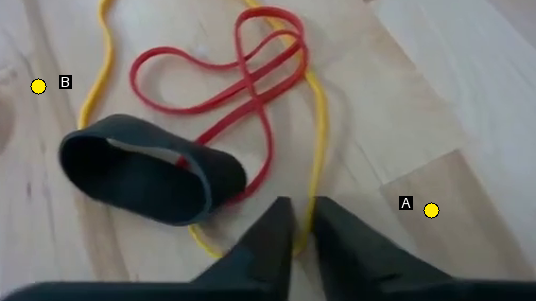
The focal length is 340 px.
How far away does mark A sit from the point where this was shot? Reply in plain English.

In this image, the depth of mark A is roughly 105mm.

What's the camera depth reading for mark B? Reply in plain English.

The distance from the camera to mark B comes out to 133mm.

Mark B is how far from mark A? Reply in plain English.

The real-world distance between mark A and mark B is approximately 148mm.

